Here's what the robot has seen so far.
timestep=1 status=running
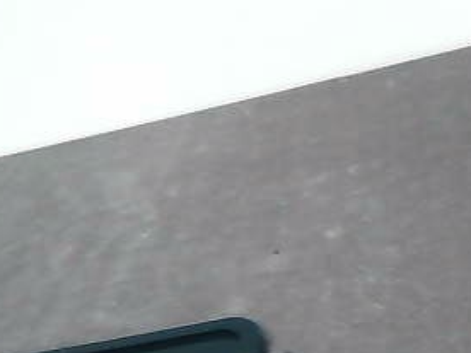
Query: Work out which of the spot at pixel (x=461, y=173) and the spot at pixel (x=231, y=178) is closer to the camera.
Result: the spot at pixel (x=461, y=173)
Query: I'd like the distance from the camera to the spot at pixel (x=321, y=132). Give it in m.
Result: 0.653 meters
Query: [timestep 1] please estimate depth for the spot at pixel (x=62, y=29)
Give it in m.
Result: 0.752 meters
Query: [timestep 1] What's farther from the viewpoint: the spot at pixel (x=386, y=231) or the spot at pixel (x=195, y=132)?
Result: the spot at pixel (x=195, y=132)
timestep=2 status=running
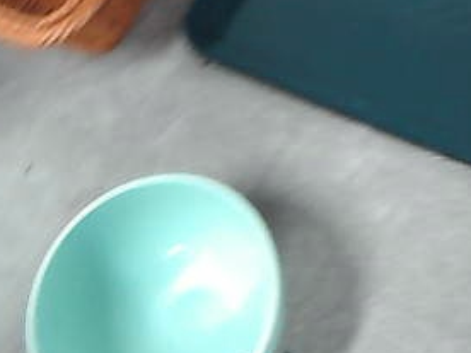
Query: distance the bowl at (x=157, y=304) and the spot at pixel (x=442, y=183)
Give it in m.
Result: 0.155 meters
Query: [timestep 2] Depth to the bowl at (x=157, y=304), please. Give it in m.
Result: 0.393 meters
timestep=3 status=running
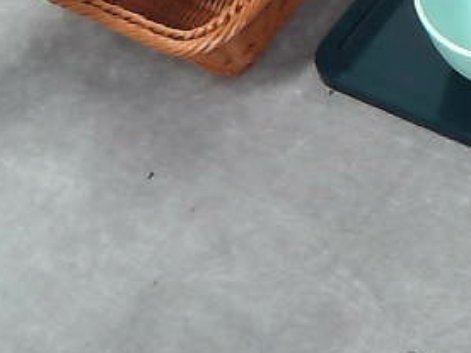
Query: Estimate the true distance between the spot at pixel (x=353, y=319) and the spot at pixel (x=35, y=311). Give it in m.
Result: 0.191 meters
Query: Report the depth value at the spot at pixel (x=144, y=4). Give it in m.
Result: 0.567 meters
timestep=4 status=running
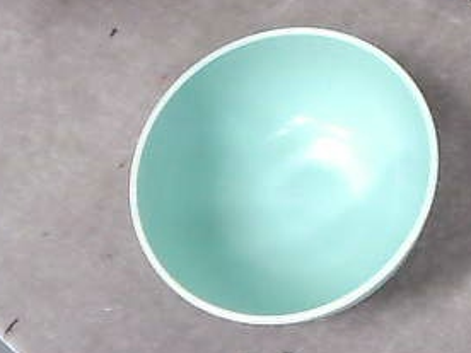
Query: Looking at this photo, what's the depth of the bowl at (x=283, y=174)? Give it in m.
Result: 0.345 meters
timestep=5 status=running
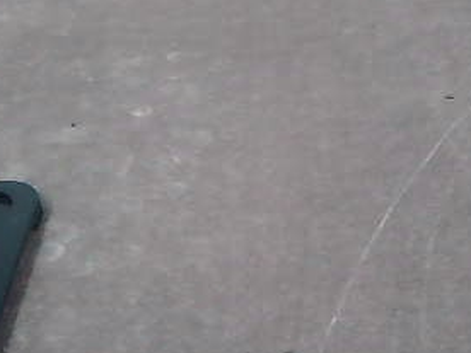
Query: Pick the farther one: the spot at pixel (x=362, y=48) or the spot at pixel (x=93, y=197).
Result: the spot at pixel (x=362, y=48)
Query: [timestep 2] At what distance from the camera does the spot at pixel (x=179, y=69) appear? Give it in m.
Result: 0.456 meters
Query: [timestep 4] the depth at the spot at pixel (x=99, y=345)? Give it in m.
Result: 0.347 meters
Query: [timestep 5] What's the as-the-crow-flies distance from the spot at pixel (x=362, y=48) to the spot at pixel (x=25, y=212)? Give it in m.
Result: 0.267 meters
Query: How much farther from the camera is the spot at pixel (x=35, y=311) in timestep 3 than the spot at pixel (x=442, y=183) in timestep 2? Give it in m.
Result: 0.083 meters
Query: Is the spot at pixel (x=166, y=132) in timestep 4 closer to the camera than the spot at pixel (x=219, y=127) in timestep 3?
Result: yep
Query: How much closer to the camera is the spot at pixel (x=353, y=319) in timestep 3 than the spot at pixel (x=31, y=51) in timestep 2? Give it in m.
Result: 0.129 meters
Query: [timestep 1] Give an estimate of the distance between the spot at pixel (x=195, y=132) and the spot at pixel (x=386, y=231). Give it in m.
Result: 0.284 meters
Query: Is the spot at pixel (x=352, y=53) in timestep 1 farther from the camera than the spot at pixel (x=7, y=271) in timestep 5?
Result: yep
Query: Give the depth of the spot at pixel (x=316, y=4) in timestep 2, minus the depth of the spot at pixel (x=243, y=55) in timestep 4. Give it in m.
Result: 0.120 meters
